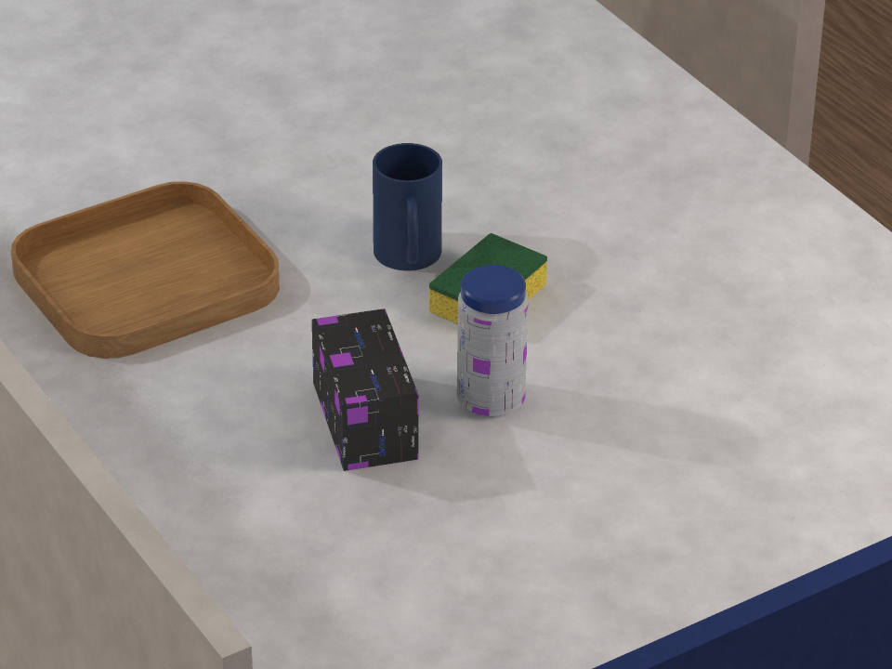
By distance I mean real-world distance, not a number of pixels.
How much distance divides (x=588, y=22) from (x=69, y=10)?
0.59 metres

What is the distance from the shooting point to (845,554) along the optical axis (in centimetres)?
254.5

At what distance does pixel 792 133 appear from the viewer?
413.3 cm

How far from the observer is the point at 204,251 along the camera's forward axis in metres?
2.89

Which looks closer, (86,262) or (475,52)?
(86,262)

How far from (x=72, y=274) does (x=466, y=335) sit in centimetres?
45.3

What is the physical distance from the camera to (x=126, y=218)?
9.637ft

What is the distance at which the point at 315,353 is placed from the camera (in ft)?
8.83

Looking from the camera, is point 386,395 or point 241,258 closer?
point 386,395

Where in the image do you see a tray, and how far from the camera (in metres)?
(144, 268), 2.869 metres

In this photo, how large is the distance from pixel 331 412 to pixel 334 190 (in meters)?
0.40

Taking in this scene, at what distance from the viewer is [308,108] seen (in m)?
3.11

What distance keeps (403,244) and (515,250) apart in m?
0.11

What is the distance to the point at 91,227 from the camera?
2922 millimetres

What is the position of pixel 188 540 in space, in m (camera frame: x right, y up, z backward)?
(-0.228, -0.182, -2.553)

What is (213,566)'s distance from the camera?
2526 mm

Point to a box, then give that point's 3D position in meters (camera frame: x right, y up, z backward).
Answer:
[365,389], at (-0.073, -0.050, -2.599)

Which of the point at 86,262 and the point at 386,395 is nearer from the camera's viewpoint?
the point at 386,395

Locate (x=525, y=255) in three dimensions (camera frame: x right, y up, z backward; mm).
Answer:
(78, 78, -2838)
